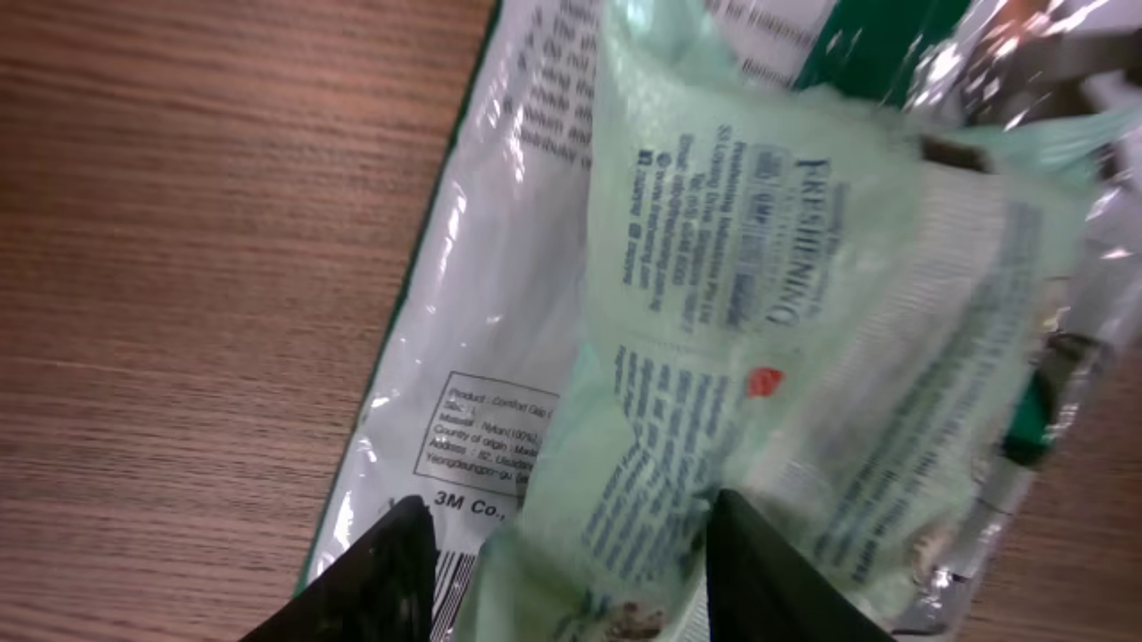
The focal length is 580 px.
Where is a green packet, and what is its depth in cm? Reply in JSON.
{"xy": [830, 252], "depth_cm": 7.1}
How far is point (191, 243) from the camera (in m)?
0.12
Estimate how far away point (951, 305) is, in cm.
7.5
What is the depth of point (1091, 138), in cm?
8.5
